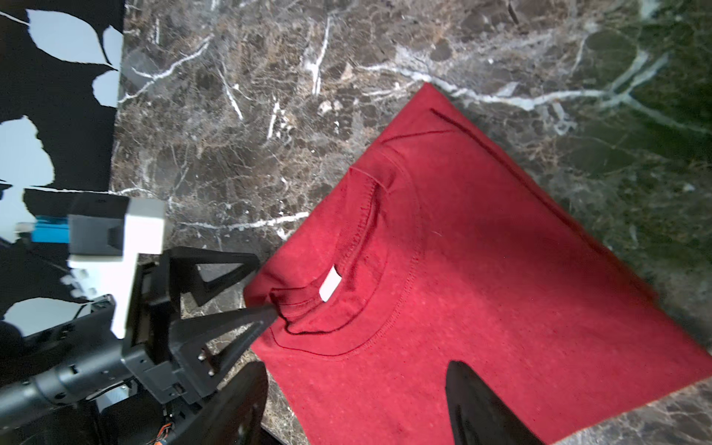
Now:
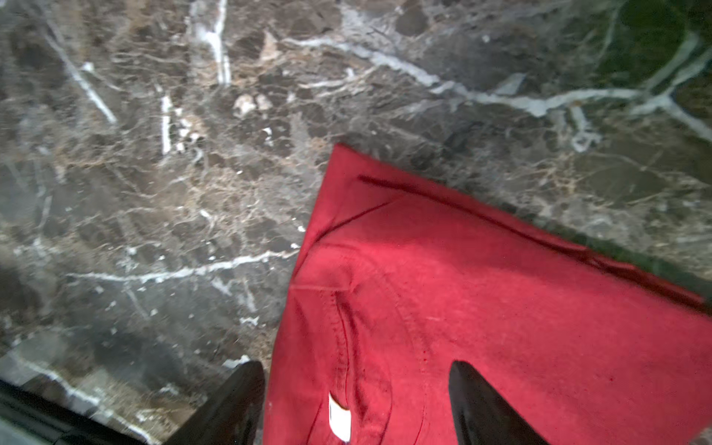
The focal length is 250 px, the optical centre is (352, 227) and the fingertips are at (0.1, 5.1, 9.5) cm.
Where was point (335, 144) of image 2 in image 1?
[380, 131]
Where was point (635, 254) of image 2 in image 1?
[612, 217]
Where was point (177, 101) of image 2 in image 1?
[283, 105]
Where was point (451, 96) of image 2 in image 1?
[464, 98]
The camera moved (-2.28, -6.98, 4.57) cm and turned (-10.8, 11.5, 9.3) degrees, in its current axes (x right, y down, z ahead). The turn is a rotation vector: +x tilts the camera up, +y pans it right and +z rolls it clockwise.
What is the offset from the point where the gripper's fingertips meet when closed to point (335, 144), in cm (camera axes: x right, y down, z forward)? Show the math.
Match in image 1: (380, 131)
Lens distortion: small
Without the rotation = (380, 131) rotated by (10.8, -11.5, -9.3) degrees = (308, 72)
Parallax in y = 72 - 144 = -72 px
Pixels from centre = 72 - 227 = -155 px
Depth = (focal length * move down - pixels from centre * move ahead) / parallax = (250 * (-6.98) - (-155) * 4.57) / (-72) = (-1745 - (-708.35)) / (-72) = -1036.65 / (-72) = 14.4 cm
Right of the camera: about -1.0 cm
Down from the camera: about -4.4 cm
From the fingertips = (right, down, depth) - fingertips = (-1.0, -4.4, 14.4) - (0.1, 5.1, 9.5) = (-1.1, -9.5, 4.9) cm
Between the fingers? no
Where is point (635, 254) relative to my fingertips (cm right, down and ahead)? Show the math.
Match in image 1: (612, 217)
Lens distortion: small
Without the rotation = (612, 217) rotated by (10.8, -11.5, -9.3) degrees = (524, 141)
Parallax in y = 141 - 254 = -113 px
Pixels from centre = 141 - 227 = -86 px
Depth = (focal length * move down - pixels from centre * move ahead) / parallax = (250 * (-6.98) - (-86) * 4.57) / (-113) = (-1745 - (-393.02)) / (-113) = -1351.98 / (-113) = 12.0 cm
Right of the camera = (x - centre x) * depth / focal length = (635 - 352) * 12.0 / 250 = 13.6 cm
Down from the camera = (y - centre y) * depth / focal length = (254 - 227) * 12.0 / 250 = 1.3 cm
From the fingertips = (right, down, depth) - fingertips = (13.6, 1.3, 12.0) - (0.1, 5.1, 9.5) = (13.5, -3.8, 2.5) cm
Between the fingers? no
